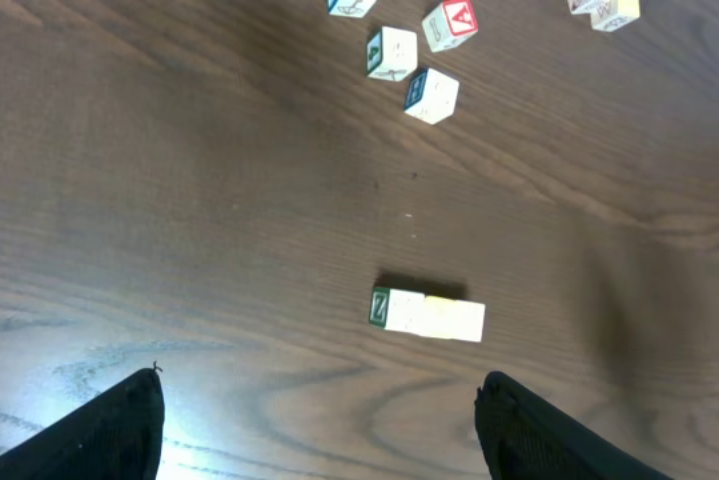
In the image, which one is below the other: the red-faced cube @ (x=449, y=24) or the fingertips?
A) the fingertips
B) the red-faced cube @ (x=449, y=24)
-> A
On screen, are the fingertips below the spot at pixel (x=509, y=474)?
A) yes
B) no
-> B
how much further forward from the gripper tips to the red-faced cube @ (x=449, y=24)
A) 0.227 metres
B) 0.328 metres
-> B
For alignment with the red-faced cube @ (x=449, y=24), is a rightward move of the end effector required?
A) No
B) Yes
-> B
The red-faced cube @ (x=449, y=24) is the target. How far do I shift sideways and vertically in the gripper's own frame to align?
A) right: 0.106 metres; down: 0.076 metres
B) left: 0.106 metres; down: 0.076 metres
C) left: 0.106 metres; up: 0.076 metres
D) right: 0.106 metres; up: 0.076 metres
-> D
